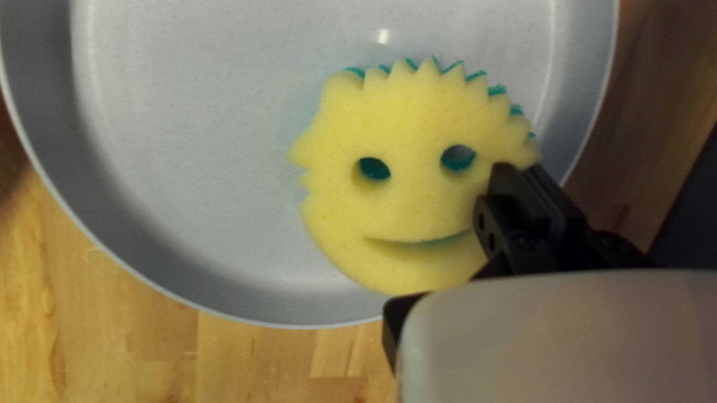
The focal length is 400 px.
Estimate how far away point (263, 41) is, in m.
0.171
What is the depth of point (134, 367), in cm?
23.4
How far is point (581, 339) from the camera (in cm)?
6.6
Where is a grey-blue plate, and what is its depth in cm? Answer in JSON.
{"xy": [186, 149], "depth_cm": 18.4}
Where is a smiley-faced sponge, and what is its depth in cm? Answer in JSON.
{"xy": [395, 202], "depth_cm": 15.8}
